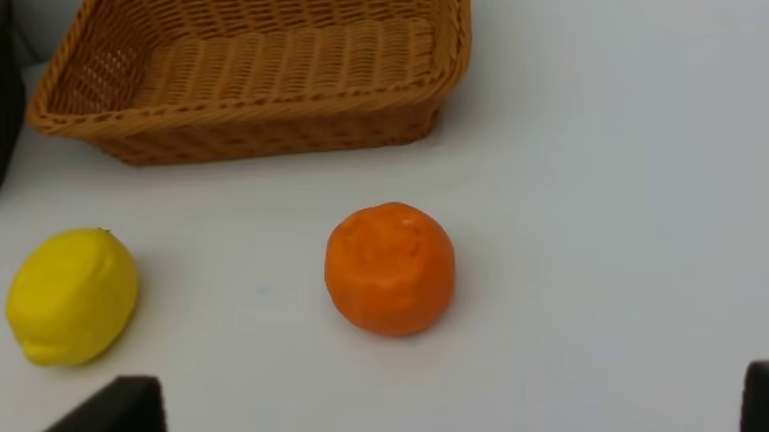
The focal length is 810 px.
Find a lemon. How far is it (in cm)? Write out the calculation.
Location: (72, 295)
Edges: (29, 255), (115, 341)
Size in the image = √((115 − 29)² + (341 − 255)²) = 122 px
Real size ≈ 6.7 cm
Distance = focal length × real size / size in the image = 810 × 6.7 / 122 = 44.5 cm
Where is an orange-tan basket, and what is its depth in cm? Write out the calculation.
Location: (251, 131)
Edges: (39, 83), (472, 30)
Size in the image = √((472 − 39)² + (83 − 30)²) = 436 px
Real size ≈ 29.1 cm
Distance = focal length × real size / size in the image = 810 × 29.1 / 436 = 54.1 cm
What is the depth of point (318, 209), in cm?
51.8
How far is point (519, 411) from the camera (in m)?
0.407
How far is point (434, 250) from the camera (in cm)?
42.6
